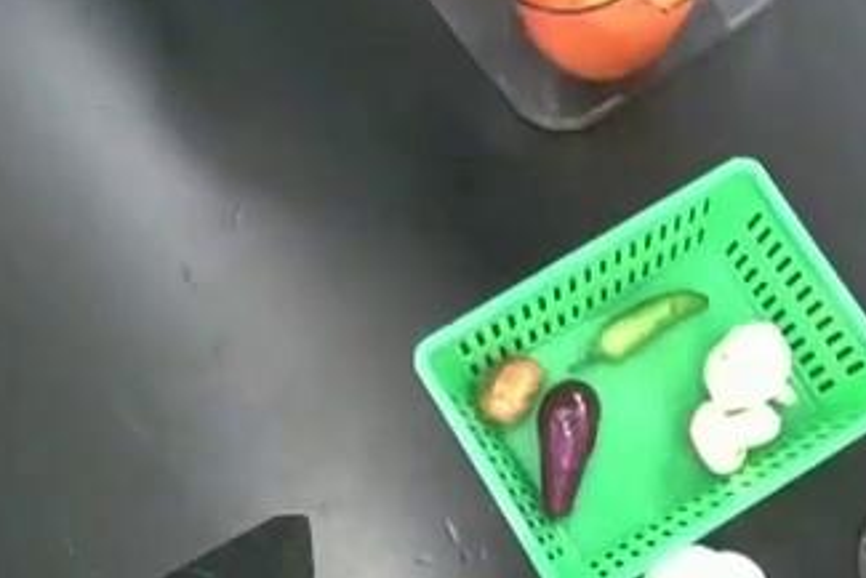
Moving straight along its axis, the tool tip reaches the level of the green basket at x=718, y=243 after 28.0 cm.
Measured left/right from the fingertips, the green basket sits 6.9 cm right.
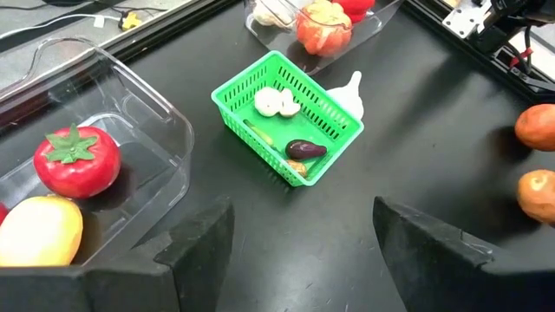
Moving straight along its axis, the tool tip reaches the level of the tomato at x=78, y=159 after 13.8 cm.
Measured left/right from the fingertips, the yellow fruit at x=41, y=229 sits 21.1 cm left.
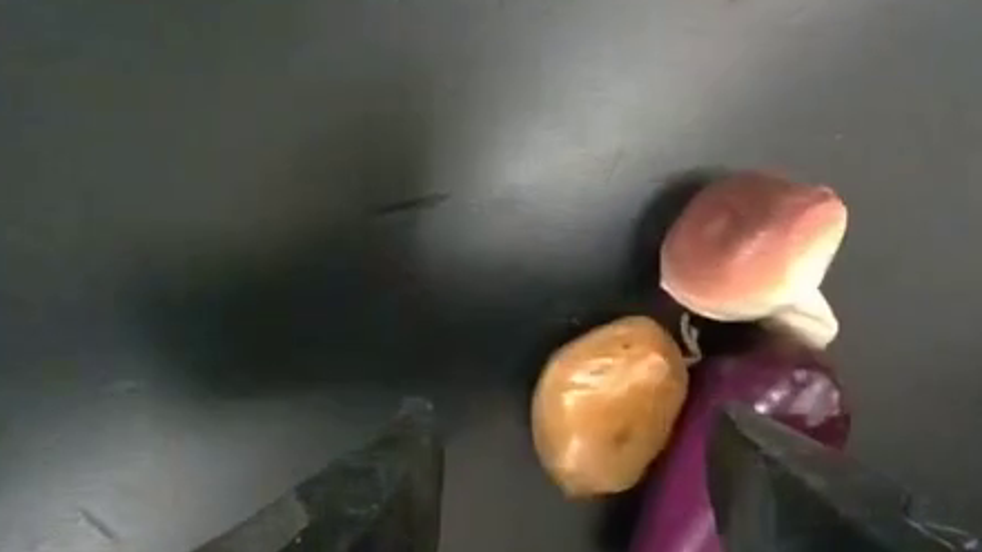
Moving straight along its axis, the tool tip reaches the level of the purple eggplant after 1.0 cm.
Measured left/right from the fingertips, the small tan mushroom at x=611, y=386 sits 0.6 cm right.
